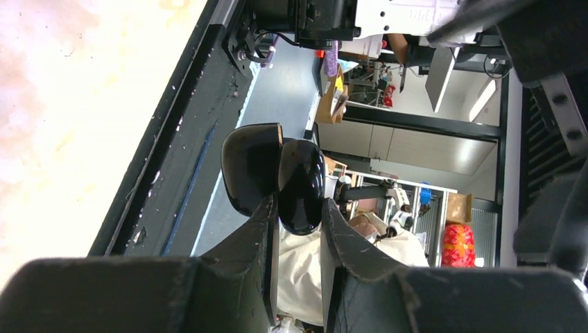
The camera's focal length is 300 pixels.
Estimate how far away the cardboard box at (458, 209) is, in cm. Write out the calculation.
Physical size ≈ 35.9 cm
Edge pixels: (458, 223), (460, 194)
Apparent size = √((460 - 458)² + (223 - 194)²) = 29 px
Distance from the camera = focal length × physical size / apparent size = 300 × 35.9 / 29 = 371.4 cm
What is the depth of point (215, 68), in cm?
38.0
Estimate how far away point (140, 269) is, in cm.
3.4
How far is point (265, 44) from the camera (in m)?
0.494
